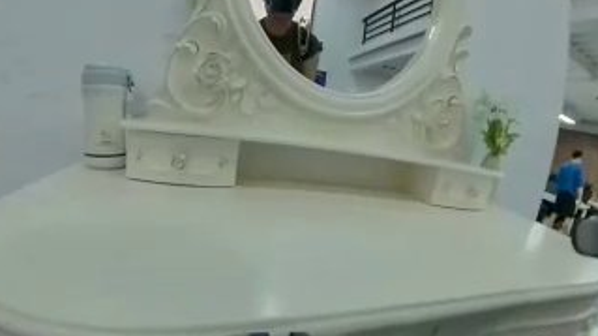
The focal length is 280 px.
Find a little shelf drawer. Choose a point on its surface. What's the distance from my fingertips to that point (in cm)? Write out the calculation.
Where the fingertips would meet: pixel (297, 320), depth ≈ 11.0 cm
Little shelf drawer: pixel (156, 158), depth ≈ 40.5 cm
Forward = object depth - fingertip depth = 40.5 - 11.0 = 29.5 cm
Right of the fingertips ≈ -19.1 cm
Down from the fingertips ≈ -10.3 cm
Distance = sqrt(forward^2 + right^2 + down^2) = sqrt(29.5^2 + (-19.1)^2 + (-10.3)^2) = 36.6 cm
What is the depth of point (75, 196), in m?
0.325
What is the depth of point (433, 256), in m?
0.297
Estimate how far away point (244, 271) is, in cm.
22.6
